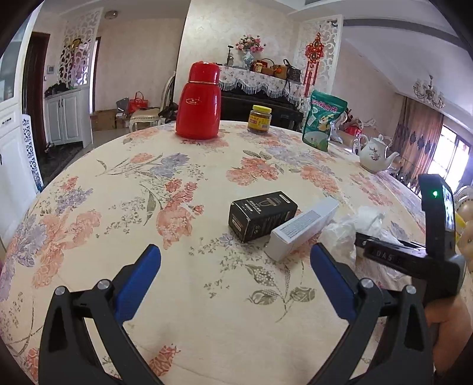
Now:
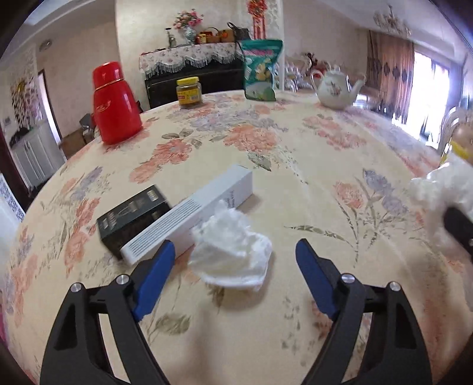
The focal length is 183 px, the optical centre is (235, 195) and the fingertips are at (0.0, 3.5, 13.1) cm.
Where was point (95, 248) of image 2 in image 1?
[207, 227]
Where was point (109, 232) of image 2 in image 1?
[257, 216]
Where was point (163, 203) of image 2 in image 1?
[296, 206]
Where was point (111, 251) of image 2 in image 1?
[236, 233]
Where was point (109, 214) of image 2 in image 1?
[248, 201]
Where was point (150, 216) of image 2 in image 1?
[286, 213]
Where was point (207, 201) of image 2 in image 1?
[323, 214]
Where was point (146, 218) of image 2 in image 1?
[283, 214]
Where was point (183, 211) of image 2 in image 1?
[311, 216]
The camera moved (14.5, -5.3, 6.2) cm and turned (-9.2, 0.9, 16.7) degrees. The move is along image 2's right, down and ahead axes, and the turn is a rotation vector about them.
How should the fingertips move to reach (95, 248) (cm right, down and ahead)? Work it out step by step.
Match in image 1: (207, 227)
Lens distortion: too large to triangulate
Depth ≈ 17.1 cm
Right of the camera ≈ -17.6 cm
Down from the camera ≈ 6.7 cm
Offset = (right, down, depth) - fingertips = (-17.6, 6.7, 17.1) - (0.0, 3.5, 13.1) = (-17.6, 3.2, 4.0) cm
Between the fingers? no
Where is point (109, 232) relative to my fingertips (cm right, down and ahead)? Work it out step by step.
Match in image 1: (257, 216)
Lens distortion: too large to triangulate
Depth ≈ 14.3 cm
Right of the camera ≈ -12.2 cm
Down from the camera ≈ 3.6 cm
Offset = (right, down, depth) - fingertips = (-12.2, 3.6, 14.3) - (0.0, 3.5, 13.1) = (-12.2, 0.1, 1.2) cm
Between the fingers? no
